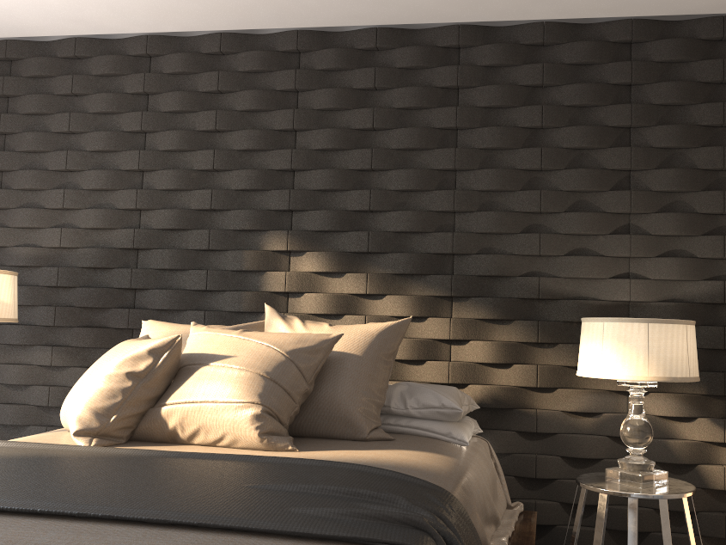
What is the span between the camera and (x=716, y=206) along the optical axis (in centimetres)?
321

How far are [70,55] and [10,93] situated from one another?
1.26 feet

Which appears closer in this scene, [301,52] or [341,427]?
[341,427]

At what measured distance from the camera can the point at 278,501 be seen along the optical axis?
1.77 m

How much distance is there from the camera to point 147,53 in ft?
13.0

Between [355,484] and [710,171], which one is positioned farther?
[710,171]

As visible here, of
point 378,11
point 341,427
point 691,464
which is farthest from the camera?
point 378,11

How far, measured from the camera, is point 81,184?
4.00 m

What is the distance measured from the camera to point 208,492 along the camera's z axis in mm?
1831

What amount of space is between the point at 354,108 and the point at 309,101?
234 mm

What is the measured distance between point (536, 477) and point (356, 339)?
1081 millimetres

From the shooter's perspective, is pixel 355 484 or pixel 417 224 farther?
pixel 417 224

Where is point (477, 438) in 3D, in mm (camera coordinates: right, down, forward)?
(492, 716, 3231)

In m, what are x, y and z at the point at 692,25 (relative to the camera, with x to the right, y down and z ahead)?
(1.50, -1.13, 3.32)

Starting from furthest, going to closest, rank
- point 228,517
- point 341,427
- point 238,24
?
point 238,24 > point 341,427 > point 228,517

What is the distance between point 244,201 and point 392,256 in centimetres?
80

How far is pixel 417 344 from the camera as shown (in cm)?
348

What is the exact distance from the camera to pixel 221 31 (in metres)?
3.95

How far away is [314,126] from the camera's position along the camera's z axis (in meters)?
3.71

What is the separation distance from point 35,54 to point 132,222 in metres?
1.08

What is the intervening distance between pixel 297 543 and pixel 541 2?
2617 millimetres

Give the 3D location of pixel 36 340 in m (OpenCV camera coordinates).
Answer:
(-1.64, 0.34, 3.97)

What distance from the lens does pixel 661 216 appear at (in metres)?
3.27
